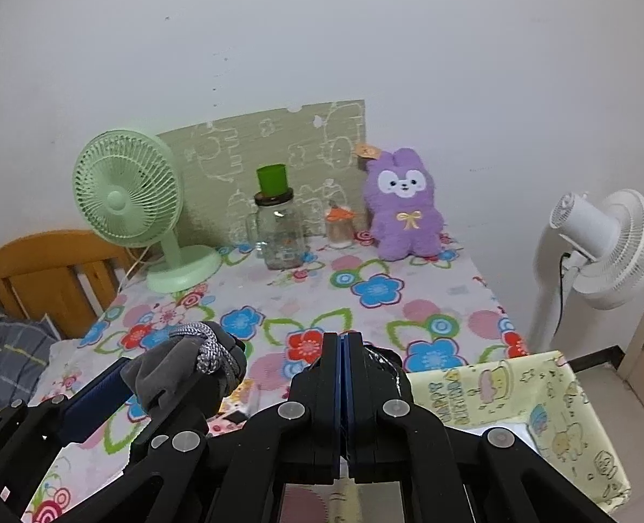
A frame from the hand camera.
depth at the spot at (242, 284): 58.6 cm.
the spot at (190, 438) camera distance: 6.6 cm.
closer to viewer the spot at (486, 318) vs the spot at (599, 88): The spot at (486, 318).
extra camera distance the spot at (502, 65) compared to the spot at (368, 486): 29.3 cm.
